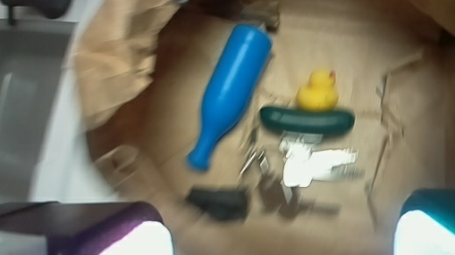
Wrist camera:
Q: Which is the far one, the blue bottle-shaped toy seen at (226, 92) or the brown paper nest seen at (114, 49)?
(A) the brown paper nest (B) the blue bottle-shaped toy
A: B
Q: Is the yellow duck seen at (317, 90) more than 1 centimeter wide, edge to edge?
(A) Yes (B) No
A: A
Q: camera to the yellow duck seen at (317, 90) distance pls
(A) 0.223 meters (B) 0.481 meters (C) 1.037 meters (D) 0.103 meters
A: A
